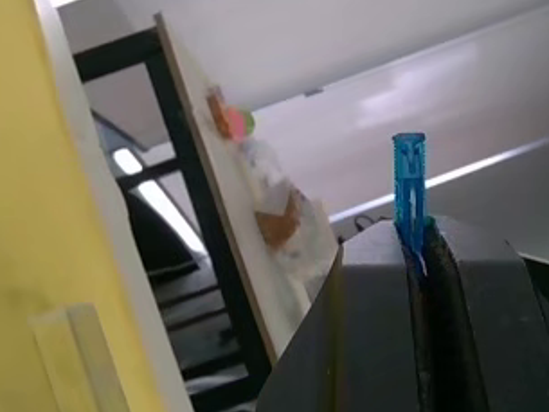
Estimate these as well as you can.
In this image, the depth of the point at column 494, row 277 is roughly 0.074 metres.
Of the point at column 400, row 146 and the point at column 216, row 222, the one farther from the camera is the point at column 216, row 222.
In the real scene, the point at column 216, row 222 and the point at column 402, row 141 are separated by 1.030 metres, point to point.
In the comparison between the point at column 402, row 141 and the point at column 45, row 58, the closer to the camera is the point at column 402, row 141.
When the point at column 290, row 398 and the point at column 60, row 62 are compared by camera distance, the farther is the point at column 60, row 62.
